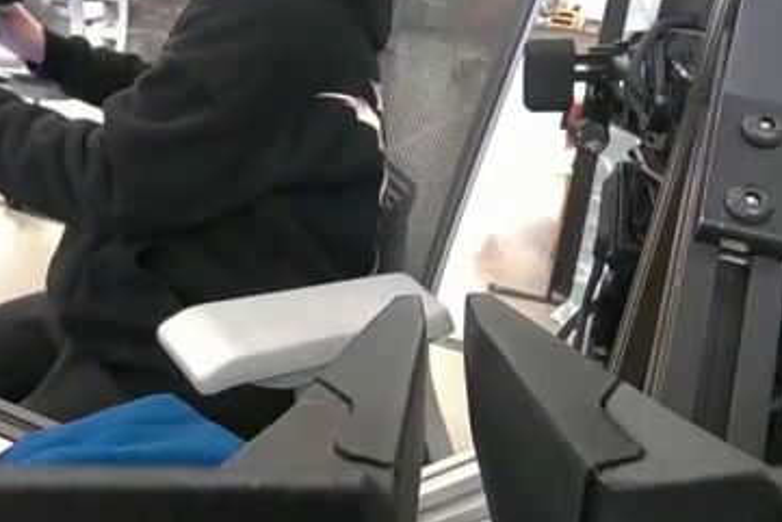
Looking at the image, is the black hoodie at (211, 193) situated on the gripper's left or right? left
How far forward is the black hoodie at (211, 193), measured from the fingertips along where the gripper points? Report lengths in centimeters. No need to be exact. 37 cm
